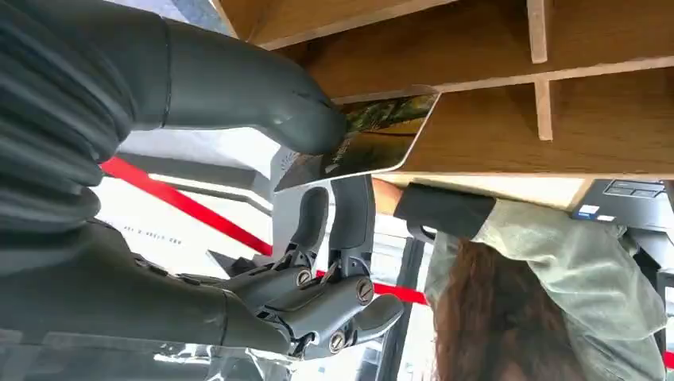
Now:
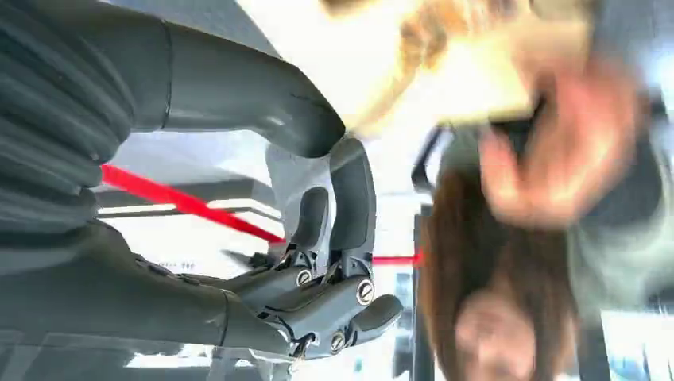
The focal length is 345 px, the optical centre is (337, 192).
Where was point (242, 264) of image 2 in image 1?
[226, 267]
